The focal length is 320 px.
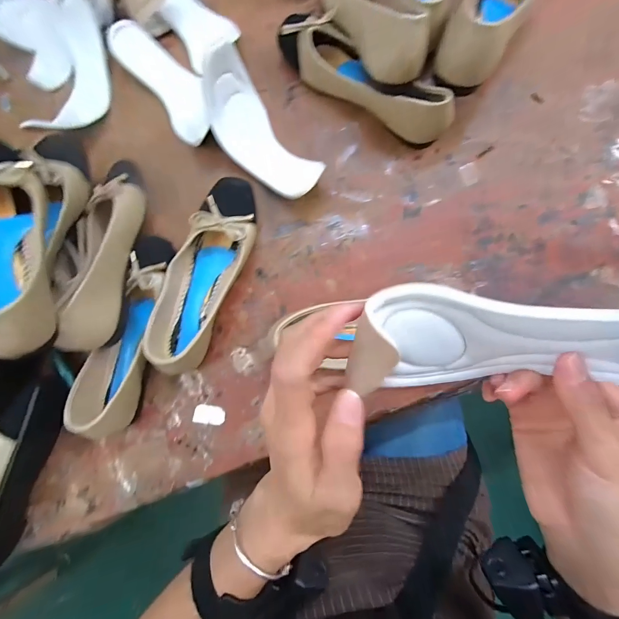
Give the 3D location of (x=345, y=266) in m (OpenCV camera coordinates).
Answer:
(0.044, -0.053, 0.389)

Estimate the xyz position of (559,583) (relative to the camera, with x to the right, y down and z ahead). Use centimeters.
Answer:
(17.3, 18.9, 21.8)

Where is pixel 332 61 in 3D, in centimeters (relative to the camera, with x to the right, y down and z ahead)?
(3.1, -32.6, 41.6)

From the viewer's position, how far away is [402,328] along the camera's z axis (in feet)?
0.637

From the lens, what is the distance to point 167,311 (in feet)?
1.297

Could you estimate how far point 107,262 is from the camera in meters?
0.354

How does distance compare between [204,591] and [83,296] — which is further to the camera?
[83,296]

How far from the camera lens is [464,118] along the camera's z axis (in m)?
0.383

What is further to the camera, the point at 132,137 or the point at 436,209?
the point at 132,137

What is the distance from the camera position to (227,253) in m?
0.412

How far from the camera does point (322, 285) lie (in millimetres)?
390

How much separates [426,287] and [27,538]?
57.5 centimetres

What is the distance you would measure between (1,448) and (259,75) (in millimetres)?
560

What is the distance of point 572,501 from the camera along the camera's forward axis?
0.185m

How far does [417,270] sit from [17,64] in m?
0.678

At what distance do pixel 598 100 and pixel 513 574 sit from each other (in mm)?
489

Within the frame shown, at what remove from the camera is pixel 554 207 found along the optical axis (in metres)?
0.356

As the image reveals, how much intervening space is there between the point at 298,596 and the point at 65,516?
0.313 meters

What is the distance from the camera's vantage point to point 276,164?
1.305ft

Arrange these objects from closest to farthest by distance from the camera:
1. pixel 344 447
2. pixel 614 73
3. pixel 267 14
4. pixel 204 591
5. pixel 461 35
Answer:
pixel 344 447 < pixel 204 591 < pixel 461 35 < pixel 614 73 < pixel 267 14

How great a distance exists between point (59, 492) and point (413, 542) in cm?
44.4

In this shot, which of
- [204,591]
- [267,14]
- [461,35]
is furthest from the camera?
[267,14]

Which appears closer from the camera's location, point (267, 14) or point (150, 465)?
point (150, 465)
